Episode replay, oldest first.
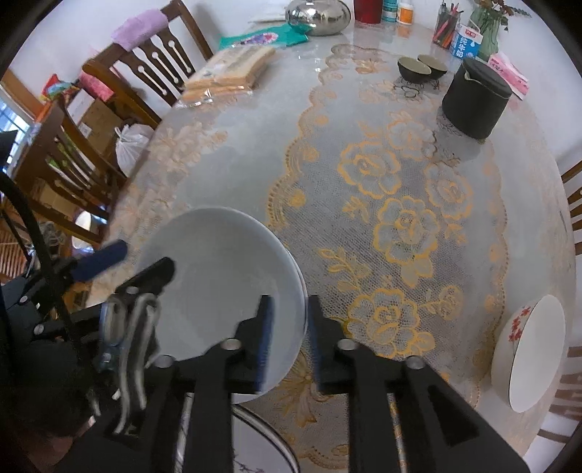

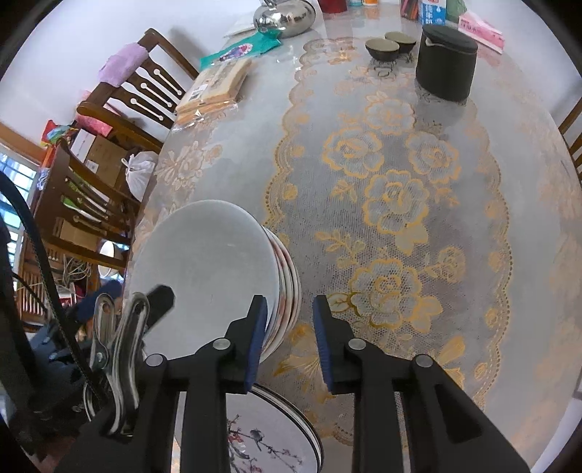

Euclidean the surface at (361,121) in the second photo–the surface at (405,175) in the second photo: 96 mm
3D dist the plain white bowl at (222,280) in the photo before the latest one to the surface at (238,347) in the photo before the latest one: 75 mm
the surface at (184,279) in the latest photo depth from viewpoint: 156 mm
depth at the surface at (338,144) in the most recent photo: 251 mm
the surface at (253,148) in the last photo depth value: 287 mm
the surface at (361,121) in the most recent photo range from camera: 251 mm
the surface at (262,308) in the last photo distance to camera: 107 mm
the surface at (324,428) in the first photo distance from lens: 164 mm
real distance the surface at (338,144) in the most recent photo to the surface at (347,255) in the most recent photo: 138 mm
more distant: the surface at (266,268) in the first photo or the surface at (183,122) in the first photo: the surface at (183,122) in the first photo
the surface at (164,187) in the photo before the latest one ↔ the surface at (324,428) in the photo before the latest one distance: 345 mm
